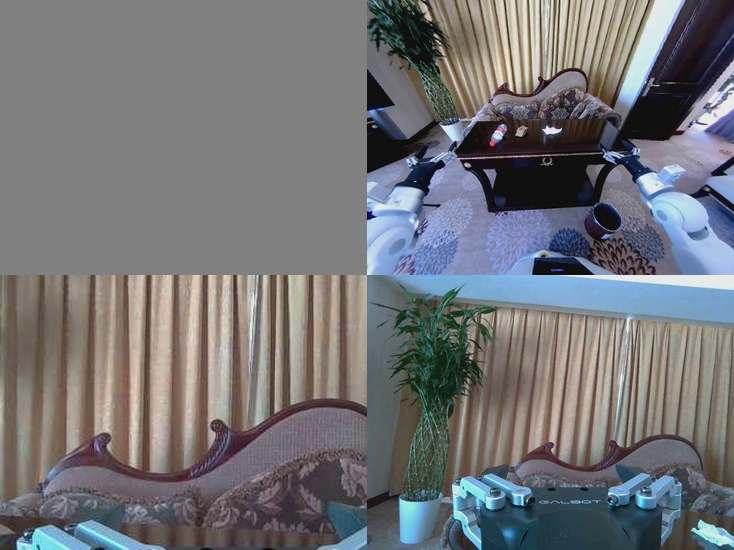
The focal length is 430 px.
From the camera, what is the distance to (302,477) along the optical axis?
169.3cm

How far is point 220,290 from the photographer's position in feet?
8.334

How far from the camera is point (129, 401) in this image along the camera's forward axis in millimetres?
2677

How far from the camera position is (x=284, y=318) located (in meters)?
2.517

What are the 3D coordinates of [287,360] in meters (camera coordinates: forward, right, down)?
(2.526, 0.621, -0.314)

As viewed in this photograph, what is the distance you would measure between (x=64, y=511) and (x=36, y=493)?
357 mm

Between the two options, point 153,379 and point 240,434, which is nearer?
point 240,434

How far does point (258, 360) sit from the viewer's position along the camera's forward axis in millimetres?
2509

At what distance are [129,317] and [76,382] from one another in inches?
20.90

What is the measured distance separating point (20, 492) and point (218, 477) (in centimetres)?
143.6

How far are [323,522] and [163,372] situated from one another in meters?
1.351

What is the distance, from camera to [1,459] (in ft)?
9.092

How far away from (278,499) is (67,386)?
1602mm

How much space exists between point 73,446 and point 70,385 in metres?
0.385

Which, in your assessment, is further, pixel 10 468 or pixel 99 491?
pixel 10 468

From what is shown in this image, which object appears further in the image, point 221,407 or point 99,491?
point 221,407

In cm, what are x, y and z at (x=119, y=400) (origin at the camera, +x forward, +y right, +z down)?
(267.1, -38.8, -7.4)

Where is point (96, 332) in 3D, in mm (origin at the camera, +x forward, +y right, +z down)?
(2695, -535, -498)

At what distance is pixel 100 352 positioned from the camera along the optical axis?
2694 millimetres

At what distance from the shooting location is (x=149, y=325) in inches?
103.31

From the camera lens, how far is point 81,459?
2133 mm
